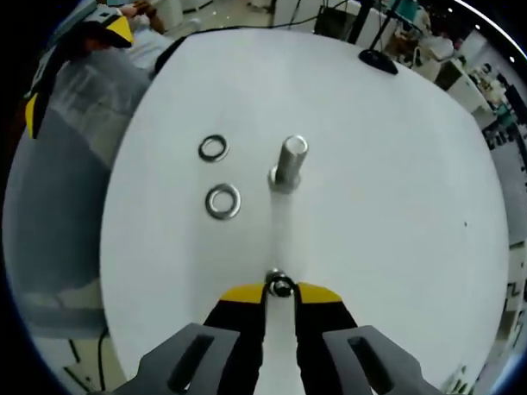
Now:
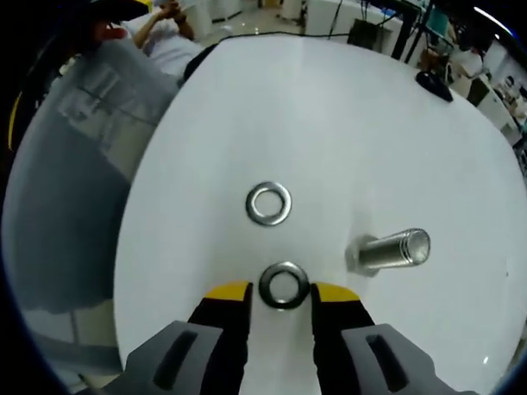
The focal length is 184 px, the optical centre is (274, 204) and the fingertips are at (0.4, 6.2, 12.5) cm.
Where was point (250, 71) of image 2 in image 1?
[210, 63]
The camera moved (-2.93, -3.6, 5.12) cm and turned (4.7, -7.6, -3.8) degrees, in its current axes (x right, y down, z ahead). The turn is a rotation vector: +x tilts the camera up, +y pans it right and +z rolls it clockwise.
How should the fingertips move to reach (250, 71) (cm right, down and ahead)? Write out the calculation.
Same point in image 1: (210, 63)
Lens distortion: too large to triangulate
Estimated depth ≈ 20.9 cm
Right of the camera ≈ -3.4 cm
Down from the camera ≈ -19.0 cm
From the fingertips = (right, down, depth) - fingertips = (-3.4, -19.0, 20.9) - (0.4, 6.2, 12.5) = (-3.8, -25.2, 8.4) cm
Would the fingertips close on that exact spot? no
